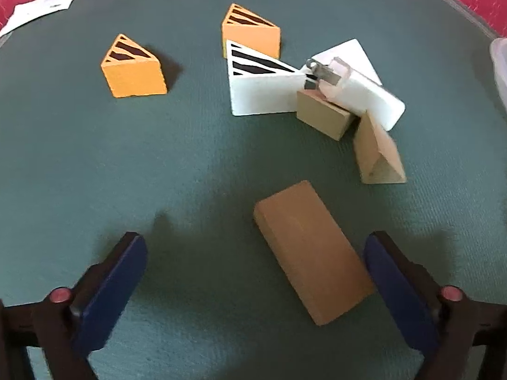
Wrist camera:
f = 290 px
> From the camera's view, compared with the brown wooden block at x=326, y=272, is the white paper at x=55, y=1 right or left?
Left
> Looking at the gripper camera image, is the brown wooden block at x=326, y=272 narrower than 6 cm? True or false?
True
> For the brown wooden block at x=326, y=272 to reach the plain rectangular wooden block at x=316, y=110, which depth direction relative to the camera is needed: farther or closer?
Farther
